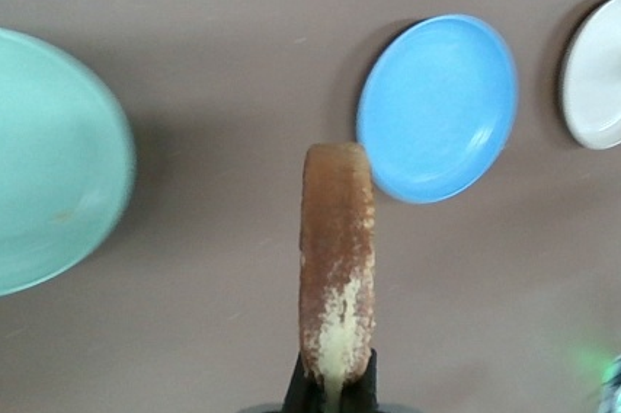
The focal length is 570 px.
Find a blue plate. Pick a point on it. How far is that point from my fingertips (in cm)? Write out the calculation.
Where the fingertips would meet: pixel (335, 380), depth ≈ 16.4 cm
Blue plate: pixel (439, 99), depth ≈ 60.3 cm
Ahead = object depth - fingertip depth = 60.3 - 16.4 = 43.9 cm
Right of the fingertips ≈ 8.4 cm
Down from the fingertips ≈ -13.5 cm
Distance = sqrt(ahead^2 + right^2 + down^2) = sqrt(43.9^2 + 8.4^2 + (-13.5)^2) = 46.7 cm
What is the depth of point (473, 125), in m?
0.640
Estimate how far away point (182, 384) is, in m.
0.559
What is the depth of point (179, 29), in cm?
45.5
